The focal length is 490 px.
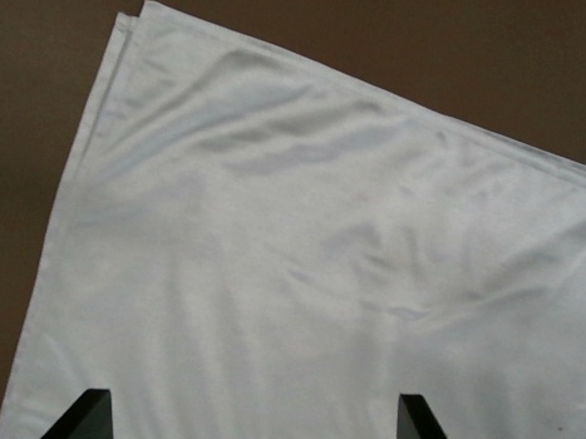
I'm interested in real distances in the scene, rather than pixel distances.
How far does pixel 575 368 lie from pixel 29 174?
46.0 centimetres

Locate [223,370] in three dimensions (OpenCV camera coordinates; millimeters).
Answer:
(-56, 122, 388)

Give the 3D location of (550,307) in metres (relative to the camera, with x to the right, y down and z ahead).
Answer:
(0.205, 0.071, 0.386)

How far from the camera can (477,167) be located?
37.4cm

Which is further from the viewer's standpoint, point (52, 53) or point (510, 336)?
point (510, 336)

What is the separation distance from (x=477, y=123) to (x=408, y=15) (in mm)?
95

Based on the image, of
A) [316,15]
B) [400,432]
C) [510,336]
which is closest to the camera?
[400,432]

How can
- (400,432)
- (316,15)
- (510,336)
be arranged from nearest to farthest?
(400,432) → (316,15) → (510,336)

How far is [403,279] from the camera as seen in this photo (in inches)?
15.07

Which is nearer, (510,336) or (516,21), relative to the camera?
(516,21)

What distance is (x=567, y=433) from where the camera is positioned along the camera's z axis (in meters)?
0.398

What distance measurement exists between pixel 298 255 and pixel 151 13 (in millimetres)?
210

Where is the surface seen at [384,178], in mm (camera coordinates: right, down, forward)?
(70, -31, 374)

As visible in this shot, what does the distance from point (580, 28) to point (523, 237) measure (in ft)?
0.527

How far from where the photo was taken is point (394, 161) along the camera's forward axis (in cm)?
37.2

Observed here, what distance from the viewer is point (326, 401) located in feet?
1.286

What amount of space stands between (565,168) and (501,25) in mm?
119

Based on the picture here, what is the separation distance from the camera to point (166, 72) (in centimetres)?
36.2

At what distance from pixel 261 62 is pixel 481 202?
0.198 meters

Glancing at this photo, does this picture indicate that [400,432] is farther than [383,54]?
No

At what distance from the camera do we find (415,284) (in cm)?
38.3

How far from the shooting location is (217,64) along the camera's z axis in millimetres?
362

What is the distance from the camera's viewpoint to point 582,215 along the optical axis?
37.9 cm
